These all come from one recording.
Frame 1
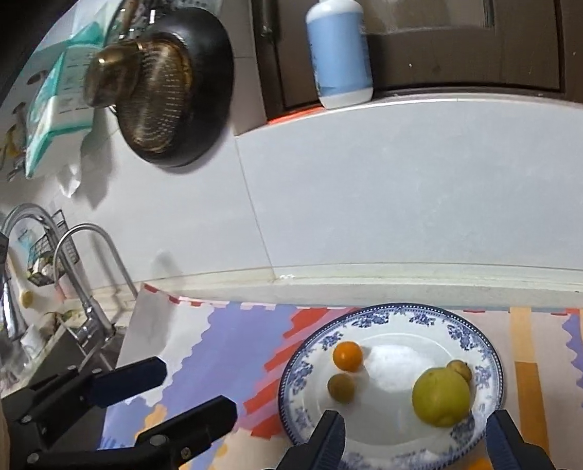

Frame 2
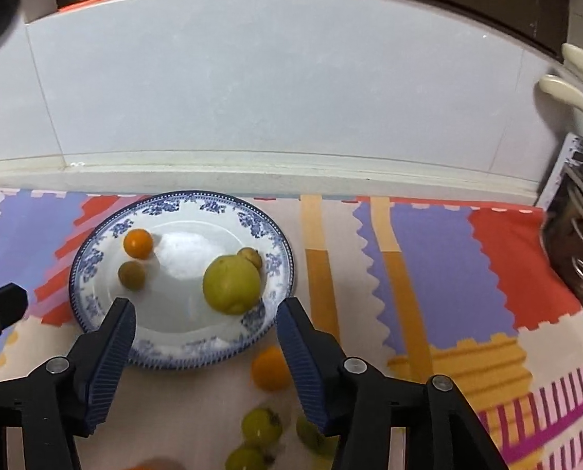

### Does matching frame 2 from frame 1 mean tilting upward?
No.

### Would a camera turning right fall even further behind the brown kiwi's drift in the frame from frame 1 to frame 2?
Yes.

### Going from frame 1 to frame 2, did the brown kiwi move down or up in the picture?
Up.

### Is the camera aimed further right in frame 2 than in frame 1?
Yes.

